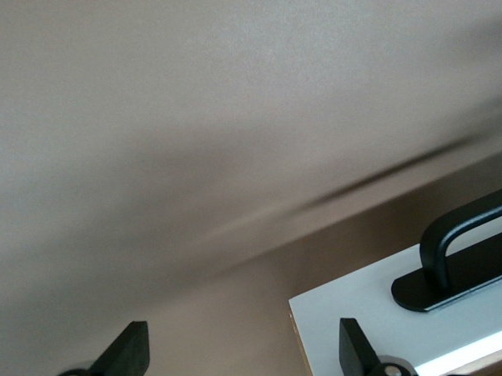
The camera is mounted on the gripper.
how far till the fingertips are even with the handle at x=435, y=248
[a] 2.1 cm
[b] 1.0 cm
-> [b] 1.0 cm
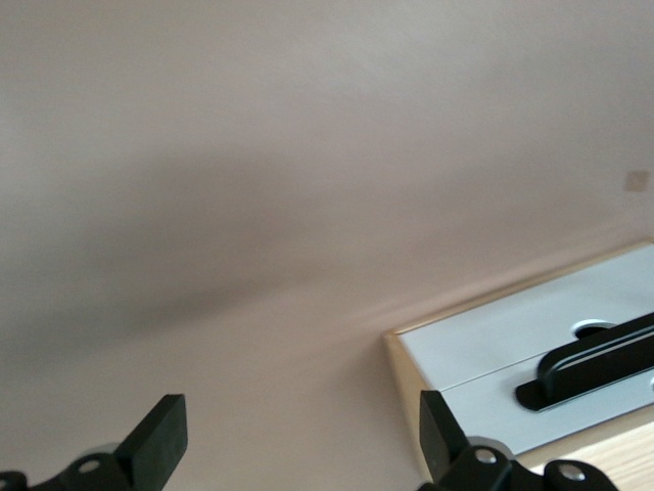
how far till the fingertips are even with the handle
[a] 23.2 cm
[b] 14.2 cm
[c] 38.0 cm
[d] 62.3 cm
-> [b] 14.2 cm
